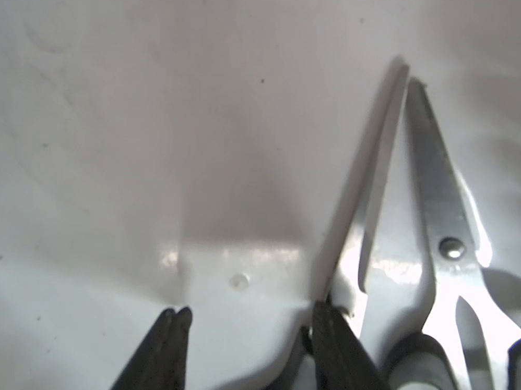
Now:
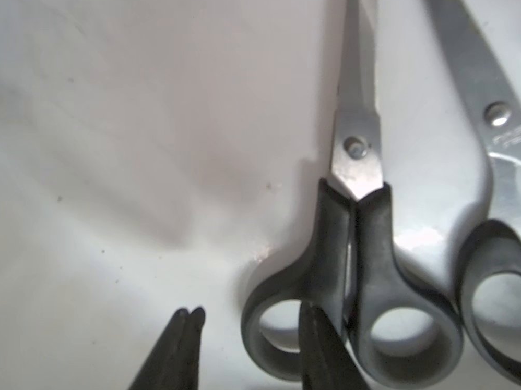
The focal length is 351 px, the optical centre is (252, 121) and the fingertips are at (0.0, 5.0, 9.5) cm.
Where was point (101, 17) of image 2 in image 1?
[94, 92]
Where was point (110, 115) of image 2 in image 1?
[81, 186]
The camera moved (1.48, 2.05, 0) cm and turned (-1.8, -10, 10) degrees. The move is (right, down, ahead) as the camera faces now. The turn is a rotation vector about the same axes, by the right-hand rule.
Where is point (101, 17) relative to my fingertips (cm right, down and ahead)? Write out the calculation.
Same point in image 1: (94, 92)
Lens distortion: small
Corrected for the turn = (94, 92) rotated by (1.8, 10, -10) degrees = (159, 104)
Shift in y = 104 − 17 = 87 px
Pixels from centre = 104 − 121 = -17 px
Depth = (focal length × move down − pixels from centre × move ahead) / shift = (351 × 2.05 − (-17) × 0) / 87 = (719.55 − 0) / 87 = 719.55 / 87 = 8.3 cm
Right of the camera ≈ -3.6 cm
Down from the camera ≈ -2.3 cm
Offset = (right, down, depth) − fingertips = (-3.6, -2.3, 8.3) − (0.0, 5.0, 9.5) = (-3.6, -7.3, -1.2) cm
Between the fingers? no
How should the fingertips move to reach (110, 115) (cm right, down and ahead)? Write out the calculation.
Same point in image 1: (81, 186)
Lens distortion: small
Corrected for the turn = (81, 186) rotated by (1.8, 10, -10) degrees = (164, 193)
Shift in y = 193 − 115 = 78 px
Pixels from centre = 193 − 121 = 72 px
Depth = (focal length × move down − pixels from centre × move ahead) / shift = (351 × 2.05 − 72 × 0) / 78 = (719.55 − 0) / 78 = 719.55 / 78 = 9.2 cm
Right of the camera = (x − centre x) × depth / focal length = (110 − 252) × 9.2 / 351 = -3.7 cm
Down from the camera = (y − centre y) × depth / focal length = (115 − 121) × 9.2 / 351 = -0.2 cm
Offset = (right, down, depth) − fingertips = (-3.7, -0.2, 9.2) − (0.0, 5.0, 9.5) = (-3.7, -5.2, -0.3) cm
Between the fingers? no
